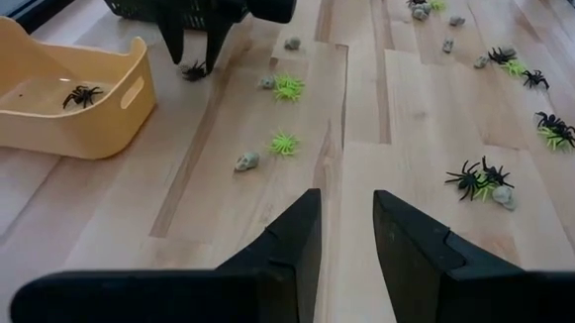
- how much left or right till im lined up with the orange tray near (59, 106)
Answer in cm. Tell me briefly.
- Best guess: 24.3 centimetres to the left.
- From the fingertips, how far forward (along the gripper axis) is the orange tray near (59, 106) in cm? Tell me briefly.
- Something like 18.2 centimetres.
